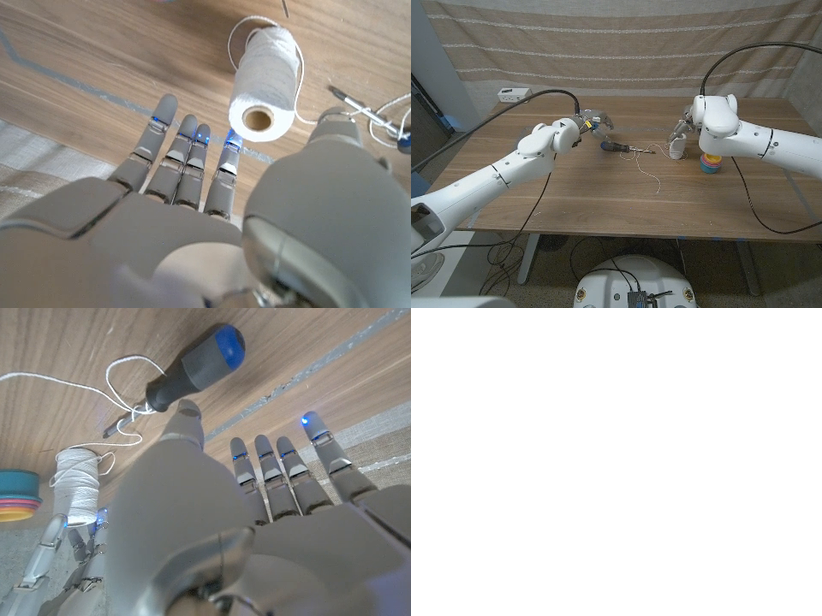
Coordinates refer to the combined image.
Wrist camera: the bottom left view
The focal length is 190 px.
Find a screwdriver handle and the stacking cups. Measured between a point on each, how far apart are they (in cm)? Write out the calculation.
Screwdriver handle: at (199, 367), depth ≈ 16.5 cm
Stacking cups: at (7, 494), depth ≈ 28.7 cm
Gap in the image plane ≈ 33.0 cm
Depth gap = 28.7 - 16.5 = 12.2 cm
Straight-line distance = sqrt(gap in the image plane^2 + depth gap^2) = sqrt(33.0^2 + 12.2^2) = 35.2 cm
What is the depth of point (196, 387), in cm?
17.8
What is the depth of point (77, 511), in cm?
26.5
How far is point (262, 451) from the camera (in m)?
0.134
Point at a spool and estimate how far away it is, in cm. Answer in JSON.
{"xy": [77, 482], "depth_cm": 27.3}
